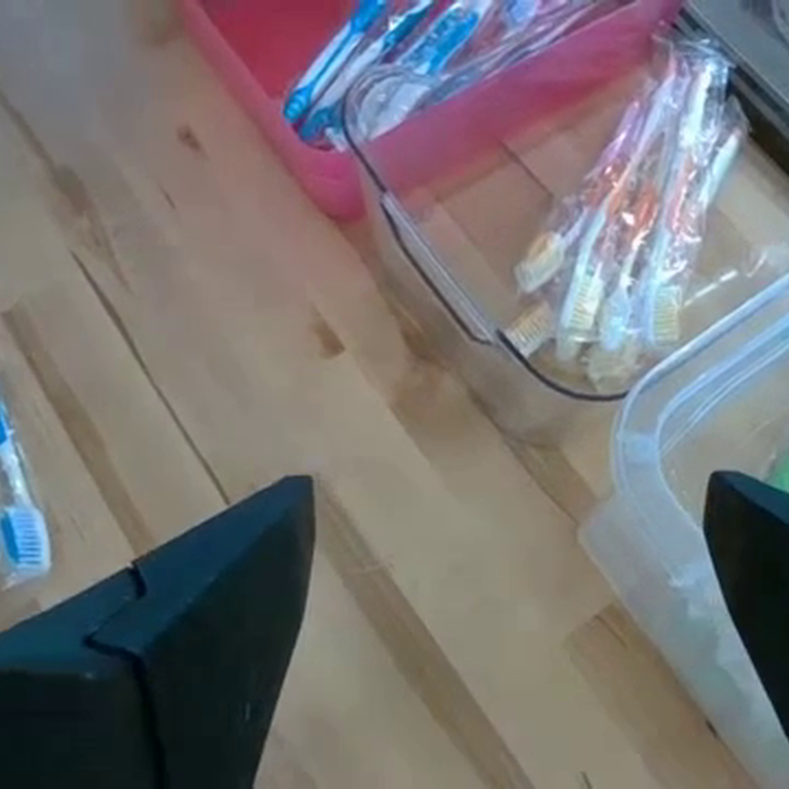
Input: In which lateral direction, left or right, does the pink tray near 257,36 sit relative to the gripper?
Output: Left
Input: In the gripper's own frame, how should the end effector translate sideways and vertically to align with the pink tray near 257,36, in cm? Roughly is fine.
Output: Left 13 cm and up 10 cm
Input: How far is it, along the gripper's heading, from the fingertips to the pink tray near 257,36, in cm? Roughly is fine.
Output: 37 cm
